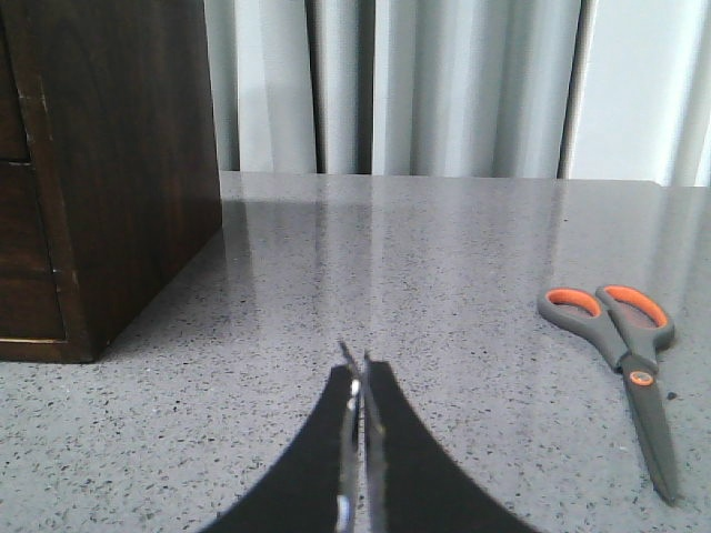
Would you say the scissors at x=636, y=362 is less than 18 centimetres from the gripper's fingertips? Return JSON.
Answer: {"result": false}
